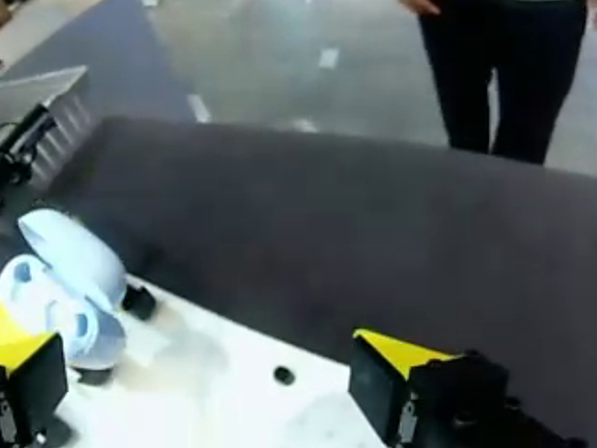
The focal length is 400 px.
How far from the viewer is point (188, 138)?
395mm

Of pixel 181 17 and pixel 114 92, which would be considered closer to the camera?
pixel 114 92

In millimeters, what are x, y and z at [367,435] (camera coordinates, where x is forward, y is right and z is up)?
(194, 42, -116)

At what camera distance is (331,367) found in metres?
0.223

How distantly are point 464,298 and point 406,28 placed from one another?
74.08 inches

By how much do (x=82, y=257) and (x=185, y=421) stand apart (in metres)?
0.156

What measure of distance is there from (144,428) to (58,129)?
0.377 metres

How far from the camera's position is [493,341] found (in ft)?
0.697

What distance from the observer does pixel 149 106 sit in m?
1.244

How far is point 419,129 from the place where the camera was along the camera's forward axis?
4.417 ft

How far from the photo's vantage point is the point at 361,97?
151.9cm

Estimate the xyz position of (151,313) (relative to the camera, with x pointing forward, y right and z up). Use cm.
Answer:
(27.0, -10.6, -6.7)

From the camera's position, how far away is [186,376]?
23.7cm

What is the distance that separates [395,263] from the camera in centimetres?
26.0

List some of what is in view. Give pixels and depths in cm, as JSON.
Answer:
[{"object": "case", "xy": [73, 281], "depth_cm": 11.5}]

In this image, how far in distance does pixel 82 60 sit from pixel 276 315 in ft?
3.506

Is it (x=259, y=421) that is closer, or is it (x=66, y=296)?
(x=66, y=296)

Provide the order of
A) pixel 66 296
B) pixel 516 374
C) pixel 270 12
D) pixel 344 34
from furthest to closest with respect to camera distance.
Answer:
pixel 270 12 → pixel 344 34 → pixel 516 374 → pixel 66 296
